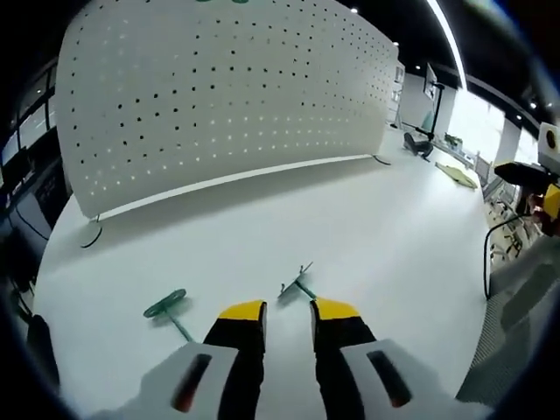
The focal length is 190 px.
which of the white table located at (394, 245) and the round disc located at (167, 306) does the camera see from farther away
the white table
Quick one: depth of the white pegboard located at (227, 96)?
roughly 20.9 centimetres
How far does the camera sit from pixel (213, 132)?
roughly 23.1 centimetres
How distant is pixel (303, 358) from the round disc located at (167, 306)?
roughly 11.2 centimetres
Which has the lower depth value, pixel (346, 244) or pixel (358, 110)?
pixel (346, 244)
